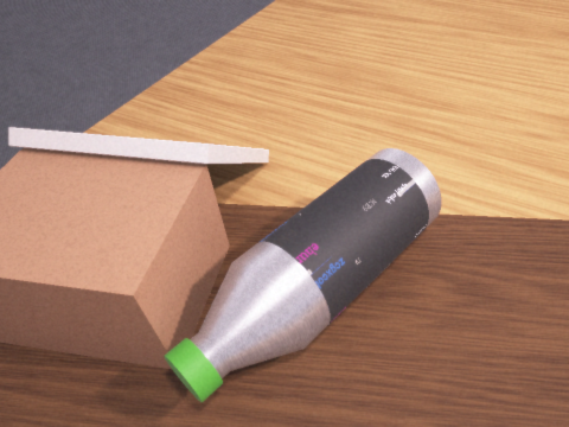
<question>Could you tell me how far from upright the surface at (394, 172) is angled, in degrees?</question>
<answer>81</answer>
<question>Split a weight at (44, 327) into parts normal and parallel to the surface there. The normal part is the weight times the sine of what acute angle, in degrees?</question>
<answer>0</answer>
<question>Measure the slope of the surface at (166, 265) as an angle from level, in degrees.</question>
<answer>90</answer>
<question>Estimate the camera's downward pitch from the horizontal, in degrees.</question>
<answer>45</answer>
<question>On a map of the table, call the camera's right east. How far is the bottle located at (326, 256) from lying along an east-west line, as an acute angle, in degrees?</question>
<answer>44</answer>
